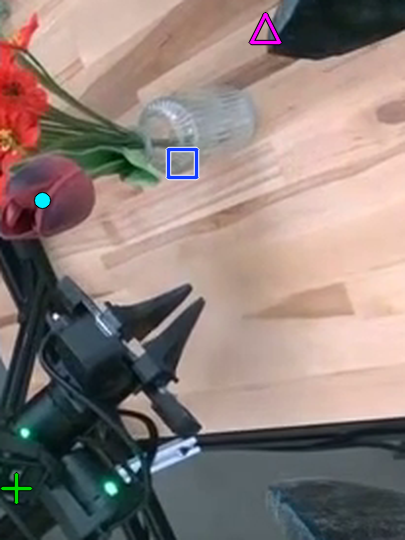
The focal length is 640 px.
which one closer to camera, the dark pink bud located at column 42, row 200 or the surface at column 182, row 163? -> The dark pink bud located at column 42, row 200.
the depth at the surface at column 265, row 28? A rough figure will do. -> ~52 cm.
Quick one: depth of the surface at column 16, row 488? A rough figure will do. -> ~50 cm.
